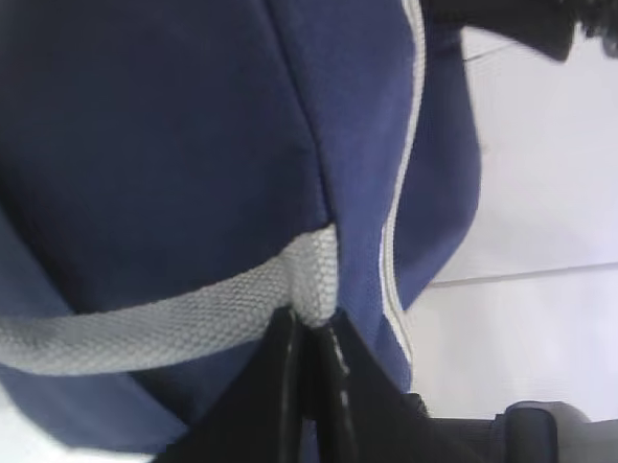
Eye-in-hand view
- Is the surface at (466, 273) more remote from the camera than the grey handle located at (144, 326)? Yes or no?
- yes
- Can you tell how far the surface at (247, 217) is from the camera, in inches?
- 5.1 inches
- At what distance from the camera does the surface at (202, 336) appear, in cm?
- 11.2 centimeters
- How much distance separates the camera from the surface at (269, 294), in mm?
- 113 millimeters
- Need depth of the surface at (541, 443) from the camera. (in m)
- 0.507 meters
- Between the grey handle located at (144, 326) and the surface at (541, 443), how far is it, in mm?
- 503 millimeters
